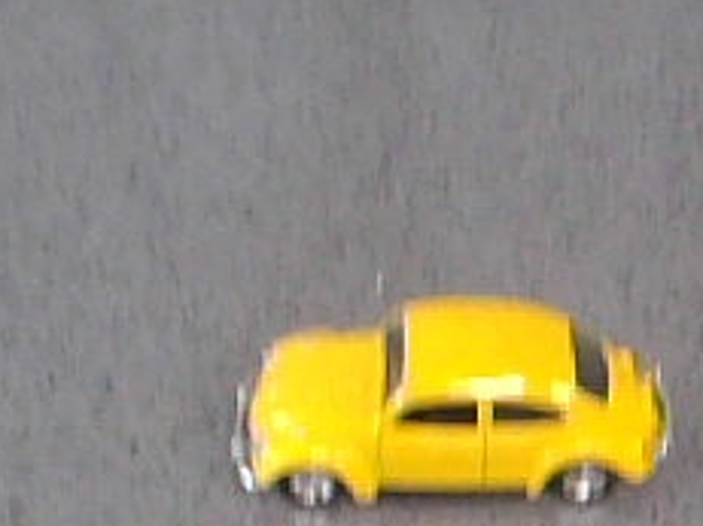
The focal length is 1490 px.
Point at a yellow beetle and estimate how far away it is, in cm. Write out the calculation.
Location: (479, 393)
Opposite edges: (238, 403), (661, 398)
Size in pixels = sqrt((661 - 238)^2 + (403 - 398)^2) = 423 px
Real size ≈ 10.9 cm
Depth = focal length * real size / size in pixels = 1490 * 10.9 / 423 = 38.4 cm
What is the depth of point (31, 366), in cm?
41.1
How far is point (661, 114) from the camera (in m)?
0.507
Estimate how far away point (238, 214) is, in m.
0.459
